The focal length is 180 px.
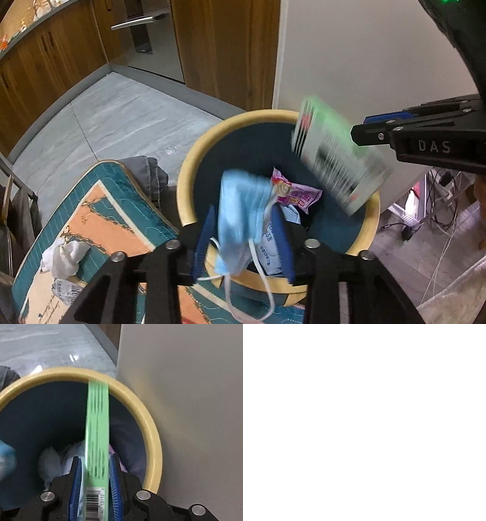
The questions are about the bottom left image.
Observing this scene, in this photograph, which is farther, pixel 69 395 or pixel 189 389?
pixel 69 395

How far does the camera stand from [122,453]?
0.34 m

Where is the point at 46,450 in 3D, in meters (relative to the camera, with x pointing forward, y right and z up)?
(0.394, -0.173, -0.066)

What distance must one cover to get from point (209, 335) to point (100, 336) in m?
0.56

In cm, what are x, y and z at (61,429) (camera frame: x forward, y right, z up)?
(37.8, -13.0, -1.5)

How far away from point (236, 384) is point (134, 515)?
4.29 inches

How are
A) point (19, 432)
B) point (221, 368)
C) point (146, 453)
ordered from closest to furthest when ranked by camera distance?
point (221, 368) → point (146, 453) → point (19, 432)

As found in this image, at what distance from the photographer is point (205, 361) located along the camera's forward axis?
0.420 ft

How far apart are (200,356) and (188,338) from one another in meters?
0.02

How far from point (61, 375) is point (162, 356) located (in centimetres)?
15.6

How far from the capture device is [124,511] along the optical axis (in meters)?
0.07

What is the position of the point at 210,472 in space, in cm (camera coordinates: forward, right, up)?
(17.3, 9.7, -5.3)

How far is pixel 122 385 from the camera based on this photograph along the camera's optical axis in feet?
0.83

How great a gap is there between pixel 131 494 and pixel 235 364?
10.6 cm

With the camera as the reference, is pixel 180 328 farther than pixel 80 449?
No

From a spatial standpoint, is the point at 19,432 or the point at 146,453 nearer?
the point at 146,453

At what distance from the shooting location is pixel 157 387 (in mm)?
210

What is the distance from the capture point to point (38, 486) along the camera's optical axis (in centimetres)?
36.9

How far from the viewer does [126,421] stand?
0.27 m

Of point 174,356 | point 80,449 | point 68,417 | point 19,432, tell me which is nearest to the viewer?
point 174,356

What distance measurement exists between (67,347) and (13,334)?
299 mm

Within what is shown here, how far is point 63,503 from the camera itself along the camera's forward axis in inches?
2.79

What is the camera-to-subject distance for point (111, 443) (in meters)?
0.37
